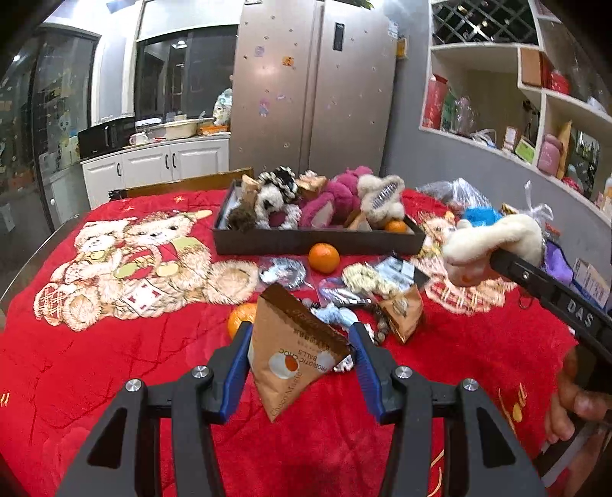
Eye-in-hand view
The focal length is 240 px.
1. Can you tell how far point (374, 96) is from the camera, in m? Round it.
The depth is 1.05 m.
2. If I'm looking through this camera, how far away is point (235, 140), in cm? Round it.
Depth: 111 cm.
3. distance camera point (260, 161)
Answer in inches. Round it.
Roughly 47 in.
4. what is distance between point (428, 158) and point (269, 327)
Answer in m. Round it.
1.24 m
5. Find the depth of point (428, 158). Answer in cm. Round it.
Its depth is about 98 cm.
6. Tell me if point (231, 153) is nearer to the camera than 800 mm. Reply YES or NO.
NO
